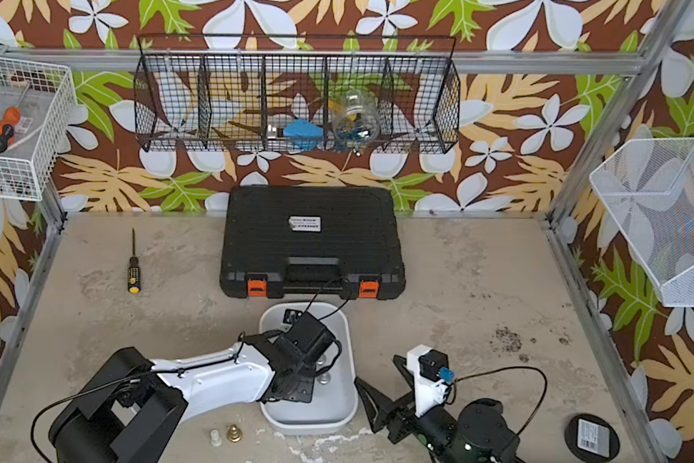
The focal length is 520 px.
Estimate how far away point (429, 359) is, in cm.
68.0
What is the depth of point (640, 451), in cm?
91.0
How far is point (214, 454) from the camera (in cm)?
88.4
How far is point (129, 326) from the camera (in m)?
1.048
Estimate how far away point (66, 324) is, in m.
1.052
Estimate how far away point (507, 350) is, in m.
1.008
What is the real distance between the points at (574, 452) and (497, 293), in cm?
33.6
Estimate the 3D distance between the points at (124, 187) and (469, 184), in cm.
79.6
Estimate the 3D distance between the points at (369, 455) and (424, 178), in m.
0.633
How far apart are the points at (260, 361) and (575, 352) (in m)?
0.703
